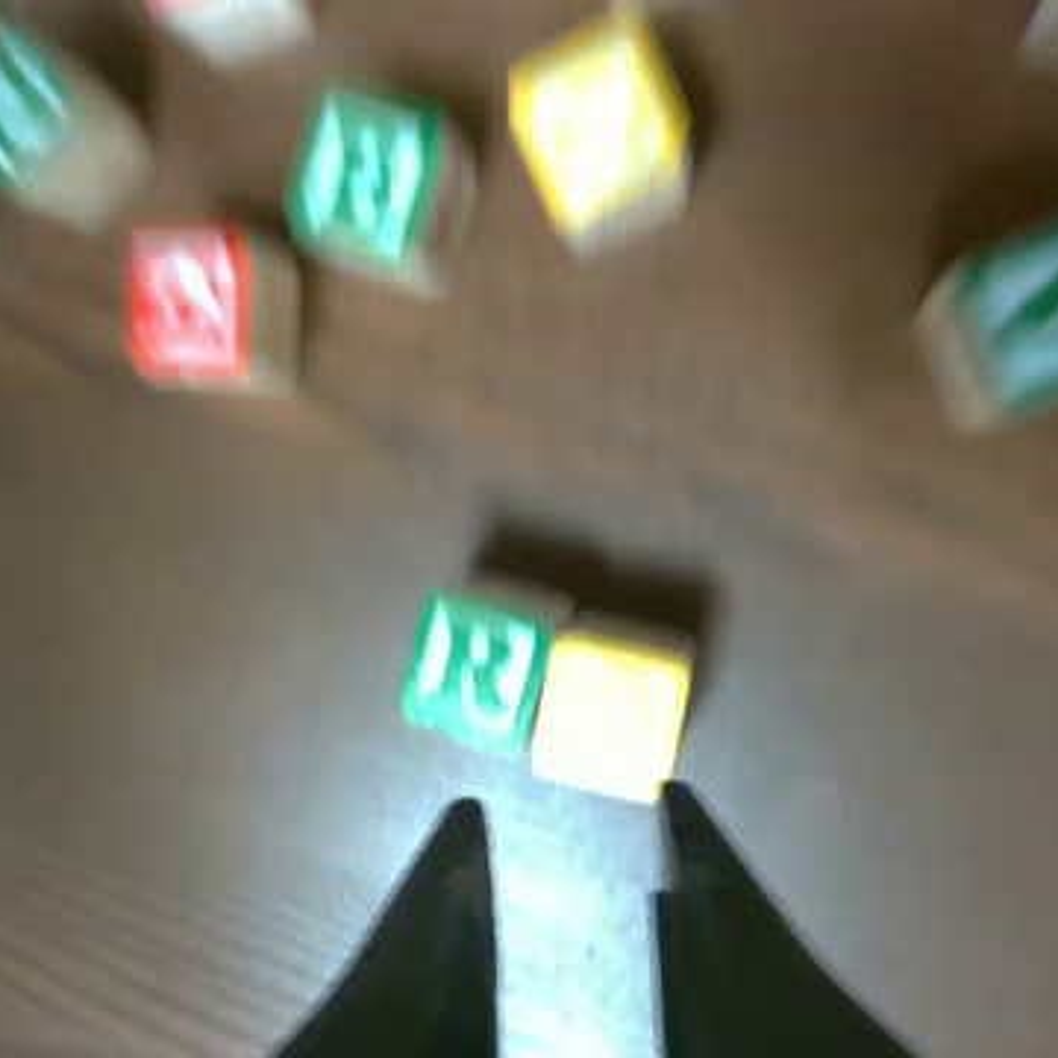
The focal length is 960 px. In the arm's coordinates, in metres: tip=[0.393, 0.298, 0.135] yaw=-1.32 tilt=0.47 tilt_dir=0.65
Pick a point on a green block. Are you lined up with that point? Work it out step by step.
Green block: at (480, 659)
Where the gripper would land: (648, 691)
Error right in the image ≈ -0.037 m
Error up in the image ≈ 0.006 m
Image right, in the arm's axes = (cos(yaw), sin(yaw)) = (cos(-1.32), sin(-1.32)) = (0.248, -0.969)
Image up, in the arm's axes = (-sin(yaw), cos(yaw)) = (0.969, 0.248)
Move = error right × image right + error up × image up = -0.037 × (0.248, -0.969) + 0.006 × (0.969, 0.248) = (-0.003, 0.037) m
Target = tip + move = (0.393, 0.298) + (-0.003, 0.037) = (0.390, 0.335) m
Distance to move = √((-0.003)² + 0.037²) = 0.037 m
Lined up (within 0.02 m)? 0.037 ≥ 0.02, so no
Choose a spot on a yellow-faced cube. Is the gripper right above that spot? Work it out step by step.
Yellow-faced cube: at (618, 686)
Where the gripper would land: (648, 691)
Error right in the image ≈ -0.007 m
Error up in the image ≈ 0.002 m
Image right, in the arm's axes = (cos(yaw), sin(yaw)) = (cos(-1.32), sin(-1.32)) = (0.248, -0.969)
Image up, in the arm's axes = (-sin(yaw), cos(yaw)) = (0.969, 0.248)
Move = error right × image right + error up × image up = -0.007 × (0.248, -0.969) + 0.002 × (0.969, 0.248) = (0.000, 0.007) m
Target = tip + move = (0.393, 0.298) + (0.000, 0.007) = (0.393, 0.305) m
Distance to move = √(0.000² + 0.007²) = 0.007 m
Lined up (within 0.02 m)? 0.007 < 0.02, so yes
